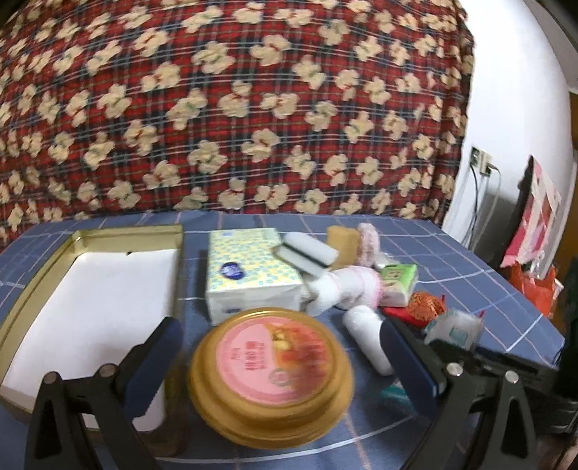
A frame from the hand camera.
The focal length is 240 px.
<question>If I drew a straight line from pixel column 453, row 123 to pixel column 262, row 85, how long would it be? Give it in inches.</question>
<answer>21.4 in</answer>
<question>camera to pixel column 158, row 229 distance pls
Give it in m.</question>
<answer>0.303 m</answer>
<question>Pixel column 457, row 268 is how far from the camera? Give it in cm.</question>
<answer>40.0 cm</answer>
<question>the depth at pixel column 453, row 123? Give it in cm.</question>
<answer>51.9 cm</answer>
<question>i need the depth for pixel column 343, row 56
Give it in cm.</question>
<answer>40.9 cm</answer>
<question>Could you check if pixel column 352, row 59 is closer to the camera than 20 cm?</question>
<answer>no</answer>
